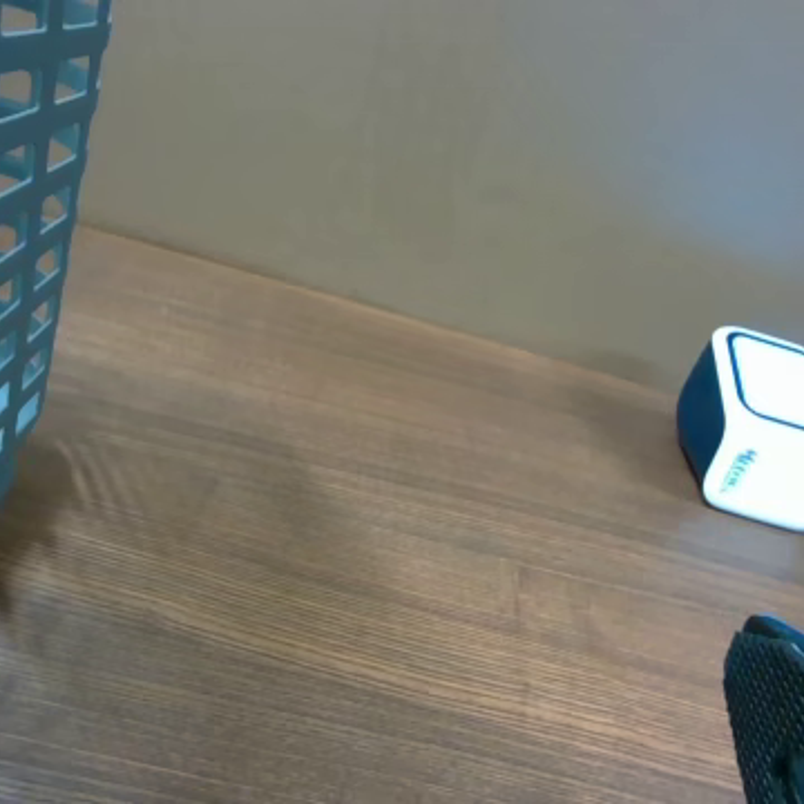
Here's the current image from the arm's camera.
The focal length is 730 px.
> Estimate how far the white barcode scanner at x=767, y=445 sits to the left or right of the gripper tips.
(A) right: 25.6 centimeters
(B) left: 25.6 centimeters
(A) right: 25.6 centimeters
> How far forward is the white barcode scanner at x=767, y=445, measured from the fingertips along where the gripper points?
(A) 16.4 centimeters
(B) 32.7 centimeters
(C) 65.1 centimeters
(B) 32.7 centimeters
